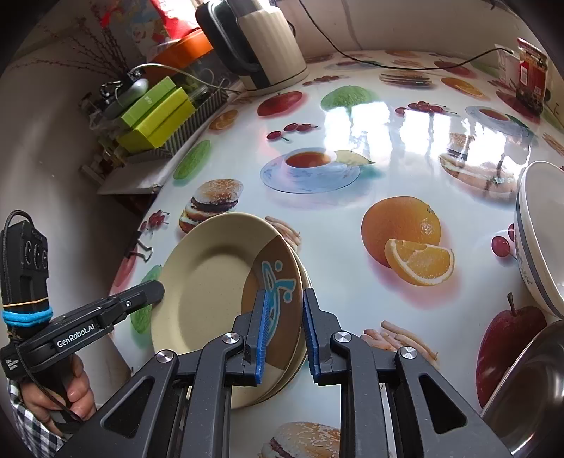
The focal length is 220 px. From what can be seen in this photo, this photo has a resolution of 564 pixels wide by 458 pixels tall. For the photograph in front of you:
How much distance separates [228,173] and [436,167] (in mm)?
241

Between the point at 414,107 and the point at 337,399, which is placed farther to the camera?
the point at 414,107

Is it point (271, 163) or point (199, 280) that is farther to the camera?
point (271, 163)

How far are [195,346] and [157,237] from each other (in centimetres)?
18.5

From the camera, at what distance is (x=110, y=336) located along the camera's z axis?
0.735ft

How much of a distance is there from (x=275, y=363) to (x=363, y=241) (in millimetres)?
106

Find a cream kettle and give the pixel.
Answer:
(268, 46)

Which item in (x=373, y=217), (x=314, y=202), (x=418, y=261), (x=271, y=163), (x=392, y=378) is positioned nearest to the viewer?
(x=392, y=378)

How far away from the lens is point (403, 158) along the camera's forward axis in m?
0.17

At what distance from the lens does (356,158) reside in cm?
19.6

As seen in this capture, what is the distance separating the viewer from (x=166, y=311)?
0.16 m

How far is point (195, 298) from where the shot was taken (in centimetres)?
16.3

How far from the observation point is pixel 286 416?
0.375ft

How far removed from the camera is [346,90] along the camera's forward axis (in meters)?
0.27

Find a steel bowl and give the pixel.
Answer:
[529,391]

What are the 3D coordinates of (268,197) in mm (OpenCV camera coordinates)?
(-14, -43, 216)

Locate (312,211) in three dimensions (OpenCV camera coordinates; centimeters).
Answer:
(2.7, -2.4, 18.7)

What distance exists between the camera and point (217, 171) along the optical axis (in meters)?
0.28

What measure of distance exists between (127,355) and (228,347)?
242mm
